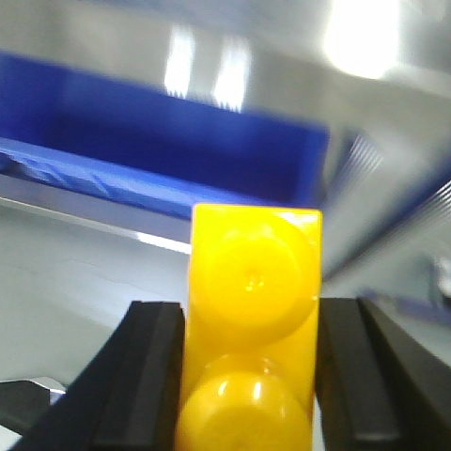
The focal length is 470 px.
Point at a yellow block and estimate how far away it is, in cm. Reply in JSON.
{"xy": [254, 288], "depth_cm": 9.1}
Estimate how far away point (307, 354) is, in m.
0.10
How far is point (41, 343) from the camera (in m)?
1.04
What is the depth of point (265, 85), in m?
0.24
